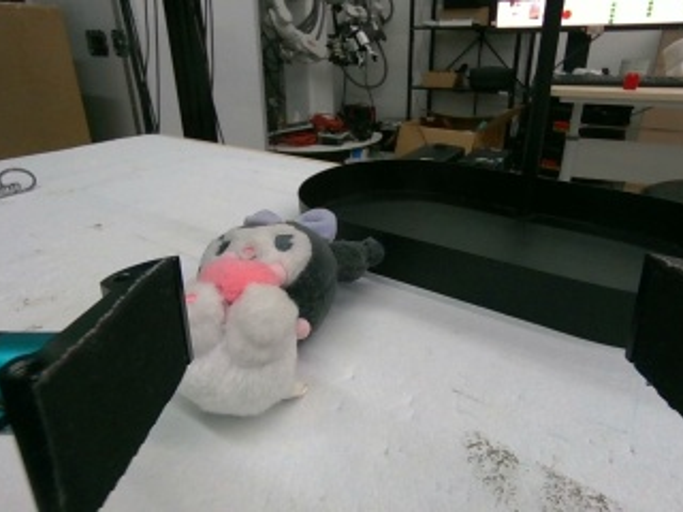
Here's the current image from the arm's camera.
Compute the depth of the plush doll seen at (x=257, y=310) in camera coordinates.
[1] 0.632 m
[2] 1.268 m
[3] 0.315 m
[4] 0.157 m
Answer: [4] 0.157 m
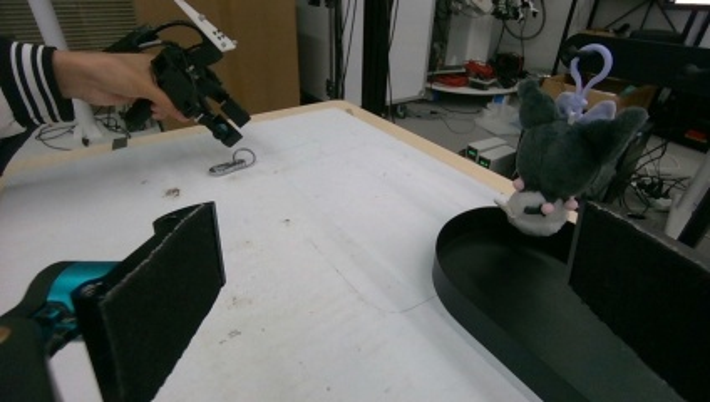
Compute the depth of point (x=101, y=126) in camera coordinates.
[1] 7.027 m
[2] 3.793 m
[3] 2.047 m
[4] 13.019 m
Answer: [3] 2.047 m
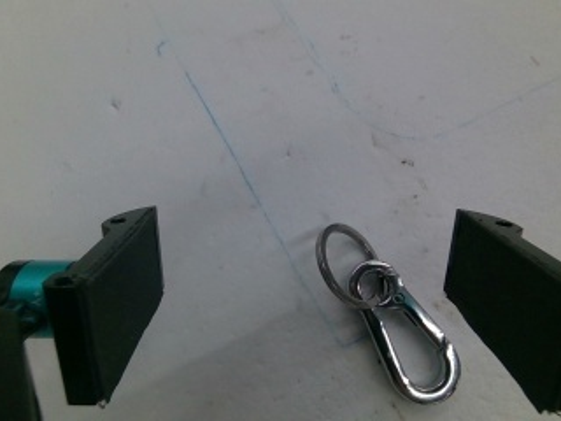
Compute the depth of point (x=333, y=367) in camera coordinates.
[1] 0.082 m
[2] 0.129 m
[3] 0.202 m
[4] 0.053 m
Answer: [2] 0.129 m
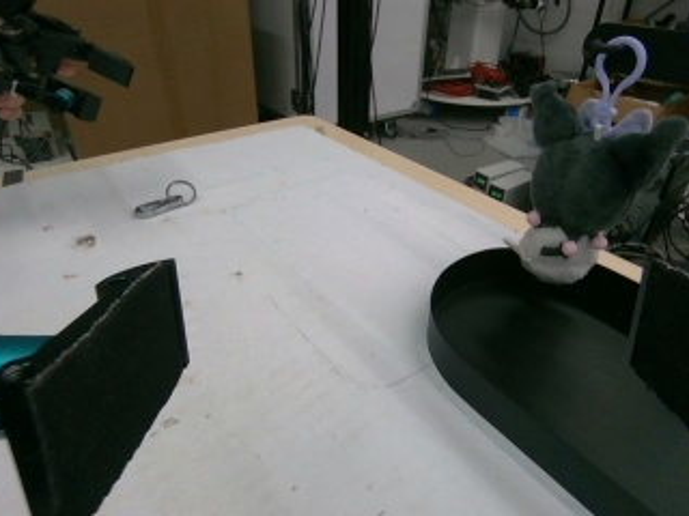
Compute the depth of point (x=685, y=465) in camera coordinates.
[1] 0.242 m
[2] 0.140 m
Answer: [1] 0.242 m
